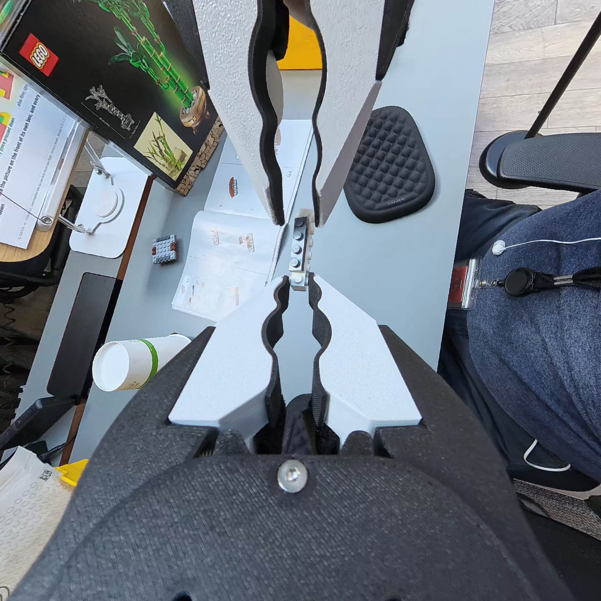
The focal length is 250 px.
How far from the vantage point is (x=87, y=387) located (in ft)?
1.627

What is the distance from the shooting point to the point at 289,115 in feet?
1.529

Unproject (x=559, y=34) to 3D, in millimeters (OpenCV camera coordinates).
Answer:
(1081, -1111, 1053)

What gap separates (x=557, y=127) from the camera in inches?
39.30

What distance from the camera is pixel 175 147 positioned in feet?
1.433

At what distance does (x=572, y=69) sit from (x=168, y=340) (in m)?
1.224

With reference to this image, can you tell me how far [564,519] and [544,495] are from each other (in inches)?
2.80

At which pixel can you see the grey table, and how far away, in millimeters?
[383,292], 369 millimeters

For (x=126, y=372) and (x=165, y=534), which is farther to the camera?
(x=126, y=372)

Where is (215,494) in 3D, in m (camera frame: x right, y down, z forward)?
(-0.016, 0.037, 0.048)

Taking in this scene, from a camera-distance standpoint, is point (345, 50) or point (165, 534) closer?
point (165, 534)

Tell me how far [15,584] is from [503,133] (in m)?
1.751

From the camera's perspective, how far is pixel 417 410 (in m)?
0.066

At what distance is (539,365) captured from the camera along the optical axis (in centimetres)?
26.6

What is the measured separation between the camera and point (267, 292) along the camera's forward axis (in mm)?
116

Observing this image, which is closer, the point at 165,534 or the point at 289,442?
the point at 165,534

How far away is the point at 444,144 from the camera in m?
0.381

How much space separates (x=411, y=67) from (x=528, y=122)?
1032 millimetres
